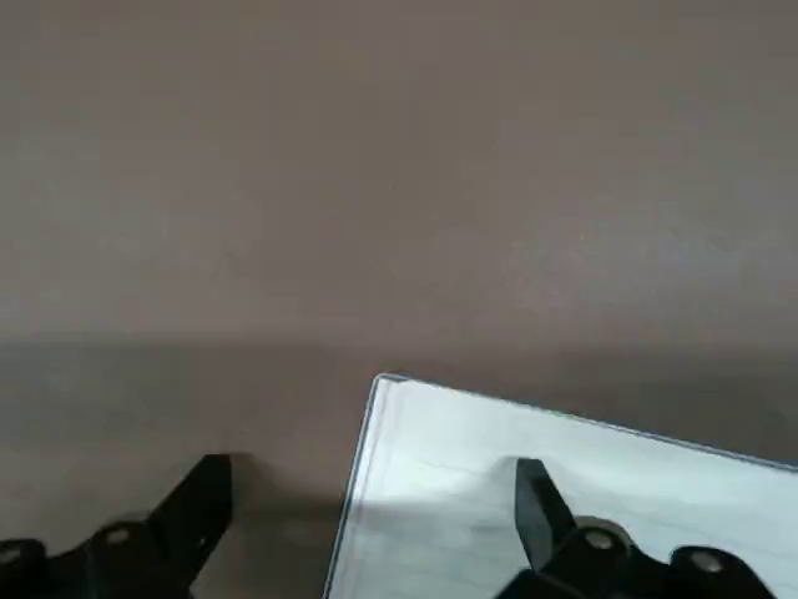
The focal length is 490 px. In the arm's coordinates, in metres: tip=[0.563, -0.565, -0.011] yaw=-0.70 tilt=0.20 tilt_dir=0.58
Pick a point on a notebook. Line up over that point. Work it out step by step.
Notebook: at (428, 529)
Going straight down, the gripper lands at: (375, 463)
Gap right in the image ≈ 0.016 m
Gap up in the image ≈ -0.016 m
Image right, in the arm's axes = (cos(yaw), sin(yaw)) = (cos(-0.70), sin(-0.70)) = (0.765, -0.644)
Image up, in the arm's axes = (-sin(yaw), cos(yaw)) = (0.644, 0.765)
Move = gap right × image right + gap up × image up = 0.016 × (0.765, -0.644) + (-0.016) × (0.644, 0.765) = (0.002, -0.023) m
Target = tip + move = (0.563, -0.565) + (0.002, -0.023) = (0.565, -0.588) m
Distance to move = √(0.002² + (-0.023)²) = 0.023 m
Already lined up (within 0.02 m)? 0.023 ≥ 0.02, so no
